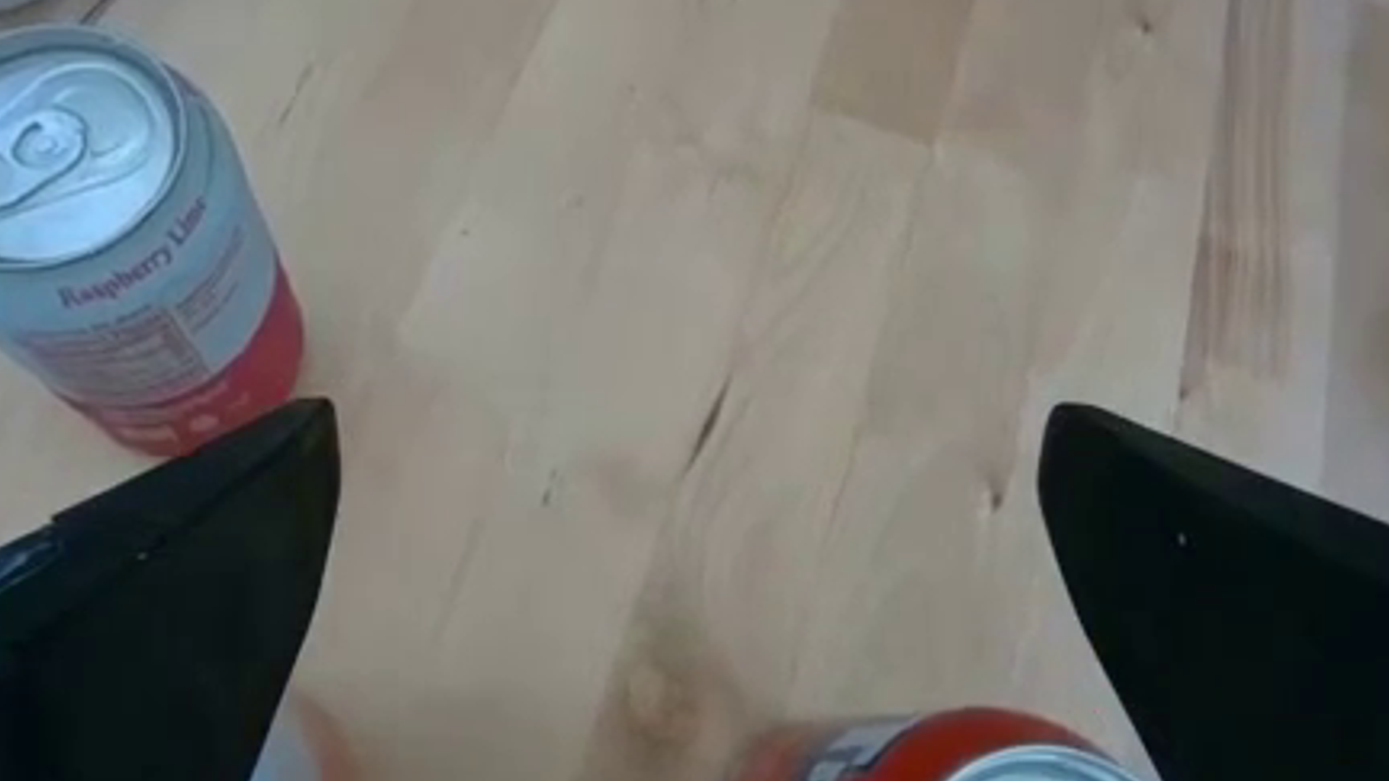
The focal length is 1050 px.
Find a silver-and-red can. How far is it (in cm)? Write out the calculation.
Position in the image: (91, 245)
Opposite edges: (14, 355), (211, 109)
Size in pixels = sqrt((211 - 14)^2 + (355 - 109)^2) = 315 px
Actual size ≈ 6.4 cm
Distance from the camera = focal length * actual size / size in pixels = 1050 * 6.4 / 315 = 21.3 cm
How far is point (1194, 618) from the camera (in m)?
0.081
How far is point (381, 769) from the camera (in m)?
0.270
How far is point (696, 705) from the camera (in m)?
0.282
